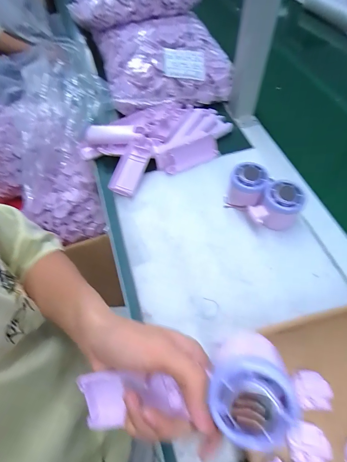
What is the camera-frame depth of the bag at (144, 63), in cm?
57.1
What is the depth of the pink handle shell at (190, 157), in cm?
47.5
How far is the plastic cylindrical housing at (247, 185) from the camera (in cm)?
41.0
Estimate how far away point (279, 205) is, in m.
0.36
